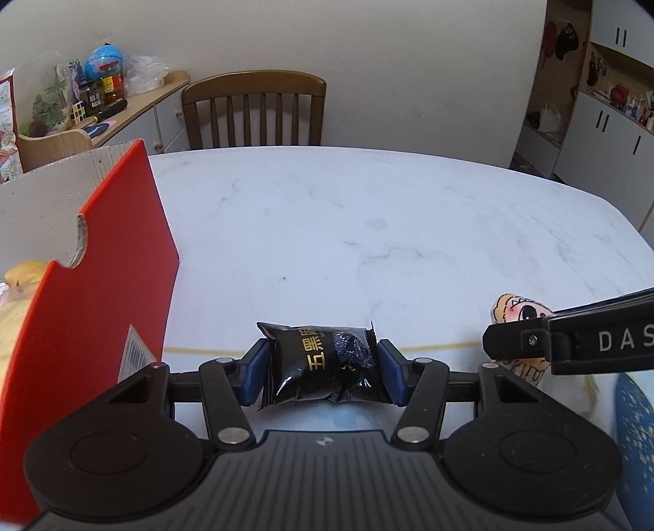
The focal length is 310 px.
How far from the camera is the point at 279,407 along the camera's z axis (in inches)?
6.22

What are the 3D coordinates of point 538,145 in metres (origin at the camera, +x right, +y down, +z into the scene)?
(1.927, -1.136, 2.074)

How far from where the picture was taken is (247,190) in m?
0.314

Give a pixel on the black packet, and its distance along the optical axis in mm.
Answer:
[323,363], 132 mm

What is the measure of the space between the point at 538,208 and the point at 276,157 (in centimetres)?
35.7

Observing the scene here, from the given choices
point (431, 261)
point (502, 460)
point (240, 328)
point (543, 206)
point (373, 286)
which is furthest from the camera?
point (543, 206)

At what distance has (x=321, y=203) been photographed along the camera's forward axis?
0.300m

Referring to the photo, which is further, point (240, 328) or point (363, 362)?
point (240, 328)

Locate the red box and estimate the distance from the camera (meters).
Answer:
(102,294), 0.112 meters

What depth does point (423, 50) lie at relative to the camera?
2.606 feet

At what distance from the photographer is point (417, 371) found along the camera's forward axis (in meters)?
0.103

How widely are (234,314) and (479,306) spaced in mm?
182

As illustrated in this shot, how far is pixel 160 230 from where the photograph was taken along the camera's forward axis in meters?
0.192

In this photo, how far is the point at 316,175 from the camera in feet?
1.117

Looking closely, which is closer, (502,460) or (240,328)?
(502,460)

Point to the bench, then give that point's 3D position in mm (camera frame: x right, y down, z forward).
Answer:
[368, 228], at (41, -39, 274)

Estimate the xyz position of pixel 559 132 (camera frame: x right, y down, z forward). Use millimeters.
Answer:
(2059, -1215, 1865)

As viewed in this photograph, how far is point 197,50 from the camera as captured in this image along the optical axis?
0.739m

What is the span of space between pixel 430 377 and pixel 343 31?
1.034 m

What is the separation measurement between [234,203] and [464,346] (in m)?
0.245
